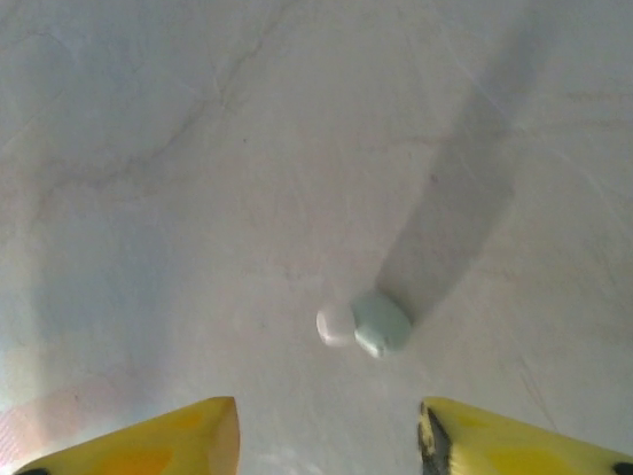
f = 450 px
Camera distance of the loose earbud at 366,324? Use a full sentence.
The loose earbud at 366,324 appears at a camera distance of 148 mm.
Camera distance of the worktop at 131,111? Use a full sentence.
The worktop at 131,111 appears at a camera distance of 211 mm.
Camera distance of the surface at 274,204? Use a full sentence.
The surface at 274,204 appears at a camera distance of 165 mm.
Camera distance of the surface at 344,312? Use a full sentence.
The surface at 344,312 appears at a camera distance of 151 mm.
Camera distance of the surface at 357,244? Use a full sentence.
The surface at 357,244 appears at a camera distance of 146 mm.
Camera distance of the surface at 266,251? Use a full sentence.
The surface at 266,251 appears at a camera distance of 171 mm.
